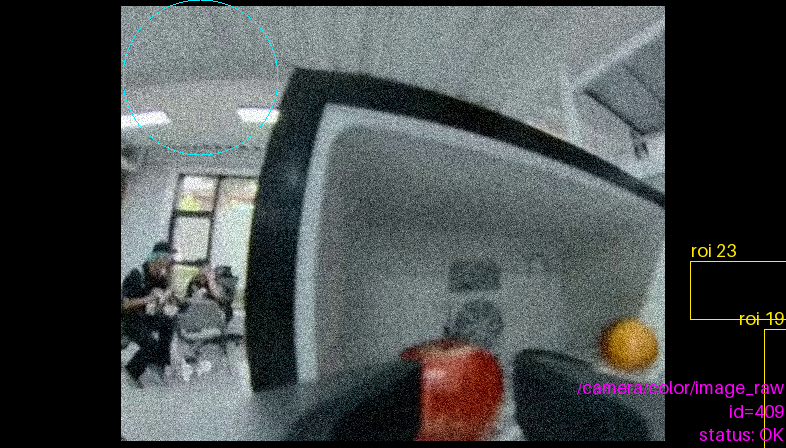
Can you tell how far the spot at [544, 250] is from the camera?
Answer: About 33.7 centimetres.
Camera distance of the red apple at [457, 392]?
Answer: It's about 10.8 centimetres away.
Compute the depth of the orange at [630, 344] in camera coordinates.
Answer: I'd estimate 13.8 centimetres.
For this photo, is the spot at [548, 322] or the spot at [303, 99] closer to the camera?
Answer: The spot at [303, 99] is the nearer one.
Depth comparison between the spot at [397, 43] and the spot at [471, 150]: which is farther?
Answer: That's the spot at [397, 43].
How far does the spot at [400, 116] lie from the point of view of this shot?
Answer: Roughly 11.5 centimetres from the viewpoint.
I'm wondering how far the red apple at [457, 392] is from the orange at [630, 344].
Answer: It's about 20.9 centimetres.
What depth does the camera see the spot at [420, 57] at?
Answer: 182.2 centimetres, roughly.
